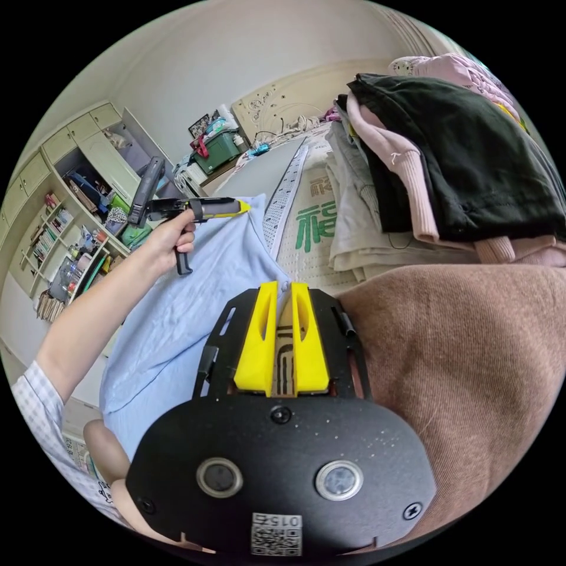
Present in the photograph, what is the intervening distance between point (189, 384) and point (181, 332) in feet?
0.278

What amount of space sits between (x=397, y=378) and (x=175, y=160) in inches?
115.00

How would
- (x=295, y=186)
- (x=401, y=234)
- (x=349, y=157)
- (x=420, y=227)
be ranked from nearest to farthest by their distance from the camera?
(x=420, y=227) < (x=401, y=234) < (x=349, y=157) < (x=295, y=186)

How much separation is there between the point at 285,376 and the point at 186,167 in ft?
7.498

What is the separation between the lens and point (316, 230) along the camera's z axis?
0.250 m

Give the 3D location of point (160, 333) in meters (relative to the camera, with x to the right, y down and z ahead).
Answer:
(-0.232, 0.092, 0.254)

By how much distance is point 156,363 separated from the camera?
20.8cm

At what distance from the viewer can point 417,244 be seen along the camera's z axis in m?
0.112

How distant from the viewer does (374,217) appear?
14.6 centimetres

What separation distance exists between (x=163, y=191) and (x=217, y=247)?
2974 mm

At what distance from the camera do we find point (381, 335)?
7.3 centimetres

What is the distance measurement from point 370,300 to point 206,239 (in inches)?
15.48

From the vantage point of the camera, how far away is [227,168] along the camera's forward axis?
143.9 cm

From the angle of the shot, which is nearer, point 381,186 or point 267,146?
point 381,186

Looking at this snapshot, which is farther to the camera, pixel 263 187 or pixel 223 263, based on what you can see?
pixel 263 187

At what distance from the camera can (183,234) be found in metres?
0.257

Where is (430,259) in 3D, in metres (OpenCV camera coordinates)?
(0.128, -0.023, 0.108)

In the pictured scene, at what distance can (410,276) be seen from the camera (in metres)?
0.073

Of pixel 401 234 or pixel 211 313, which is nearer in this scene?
pixel 401 234

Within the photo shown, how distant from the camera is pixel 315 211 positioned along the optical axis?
27.8 cm

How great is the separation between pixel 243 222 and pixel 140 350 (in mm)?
356

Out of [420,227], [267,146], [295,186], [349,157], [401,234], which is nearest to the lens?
[420,227]

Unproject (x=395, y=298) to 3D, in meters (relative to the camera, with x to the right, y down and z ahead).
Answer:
(0.060, 0.007, 0.075)
